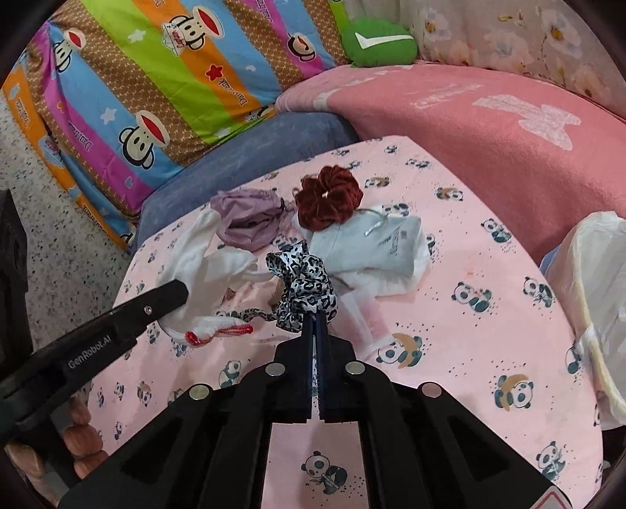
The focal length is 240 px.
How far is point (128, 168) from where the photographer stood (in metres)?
0.639

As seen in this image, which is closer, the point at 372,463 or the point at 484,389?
the point at 372,463

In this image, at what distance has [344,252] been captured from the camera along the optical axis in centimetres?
19.4

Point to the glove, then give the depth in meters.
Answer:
(204, 266), 0.160 meters

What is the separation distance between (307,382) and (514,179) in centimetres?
40.2

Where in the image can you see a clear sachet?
[364,317]

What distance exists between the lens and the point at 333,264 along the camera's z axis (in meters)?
0.188

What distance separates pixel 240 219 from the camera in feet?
0.874

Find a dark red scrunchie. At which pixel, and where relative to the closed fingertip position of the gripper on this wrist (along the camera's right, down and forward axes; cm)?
(327, 198), offset (1.0, -9.4, 8.0)

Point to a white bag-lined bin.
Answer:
[587,274]

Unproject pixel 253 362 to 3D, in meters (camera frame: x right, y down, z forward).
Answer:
(-0.055, 0.090, 0.203)

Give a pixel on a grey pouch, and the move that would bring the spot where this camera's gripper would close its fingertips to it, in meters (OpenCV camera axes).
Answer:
[376,247], offset (0.047, -0.049, 0.055)

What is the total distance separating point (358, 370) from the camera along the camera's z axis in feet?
0.252

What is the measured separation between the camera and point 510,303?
15.1 centimetres

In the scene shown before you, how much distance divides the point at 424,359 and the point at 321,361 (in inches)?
4.32

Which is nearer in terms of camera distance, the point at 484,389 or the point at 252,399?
the point at 252,399

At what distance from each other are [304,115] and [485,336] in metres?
0.791

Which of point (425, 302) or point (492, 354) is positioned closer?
point (492, 354)

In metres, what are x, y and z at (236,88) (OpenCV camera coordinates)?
(-0.294, -0.662, 0.709)

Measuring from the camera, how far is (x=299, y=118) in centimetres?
69.1

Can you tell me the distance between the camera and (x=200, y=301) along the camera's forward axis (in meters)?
0.157

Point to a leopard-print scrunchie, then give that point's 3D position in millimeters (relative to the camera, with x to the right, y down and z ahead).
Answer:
(305, 282), at (-5, 11, 137)

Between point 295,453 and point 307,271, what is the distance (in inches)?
5.43
